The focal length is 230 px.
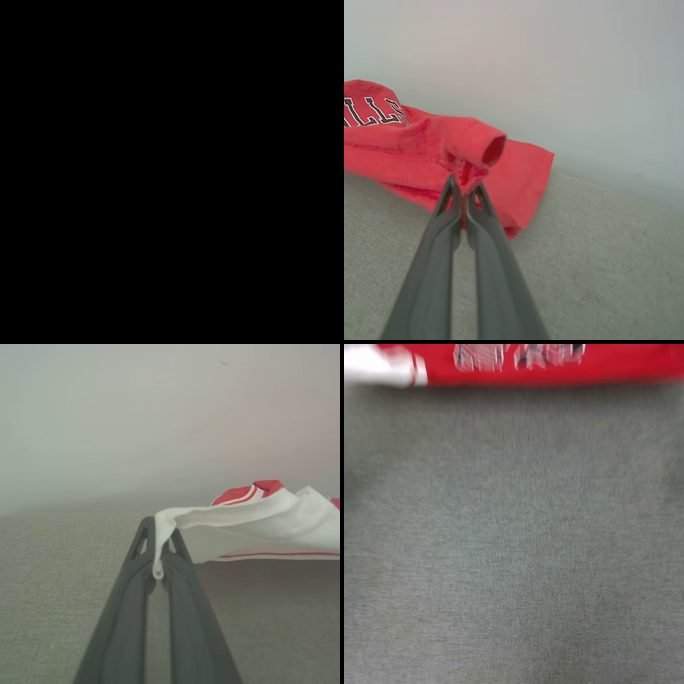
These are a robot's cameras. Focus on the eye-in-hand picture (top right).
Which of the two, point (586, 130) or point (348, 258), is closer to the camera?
point (348, 258)

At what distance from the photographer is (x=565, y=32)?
11.80 inches

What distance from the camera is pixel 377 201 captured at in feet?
0.73

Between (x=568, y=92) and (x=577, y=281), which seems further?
(x=568, y=92)

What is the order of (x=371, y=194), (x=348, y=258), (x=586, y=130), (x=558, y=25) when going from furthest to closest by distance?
(x=586, y=130), (x=558, y=25), (x=371, y=194), (x=348, y=258)

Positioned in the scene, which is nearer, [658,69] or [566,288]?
[566,288]

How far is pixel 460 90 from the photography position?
0.39m

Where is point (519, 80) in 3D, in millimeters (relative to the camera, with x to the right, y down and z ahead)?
(8, -135, 355)

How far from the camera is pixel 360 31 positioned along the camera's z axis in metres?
0.35

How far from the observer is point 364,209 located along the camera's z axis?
0.21 meters

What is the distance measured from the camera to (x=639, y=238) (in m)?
0.26

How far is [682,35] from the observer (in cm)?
28.0

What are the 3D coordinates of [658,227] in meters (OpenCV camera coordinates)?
(0.147, 0.060, 0.274)

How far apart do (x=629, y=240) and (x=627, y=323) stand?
78mm

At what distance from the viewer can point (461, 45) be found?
33.6 centimetres

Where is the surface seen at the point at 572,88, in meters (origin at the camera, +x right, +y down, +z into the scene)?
(0.080, -0.116, 0.348)

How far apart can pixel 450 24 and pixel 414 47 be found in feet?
0.26

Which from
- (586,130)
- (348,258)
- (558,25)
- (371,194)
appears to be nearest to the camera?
(348,258)

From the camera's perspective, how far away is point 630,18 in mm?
279

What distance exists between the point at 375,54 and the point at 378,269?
0.39 metres

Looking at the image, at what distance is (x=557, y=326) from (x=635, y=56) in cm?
30.2

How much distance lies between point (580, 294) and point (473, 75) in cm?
32.3

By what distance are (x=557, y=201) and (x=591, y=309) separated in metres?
0.11
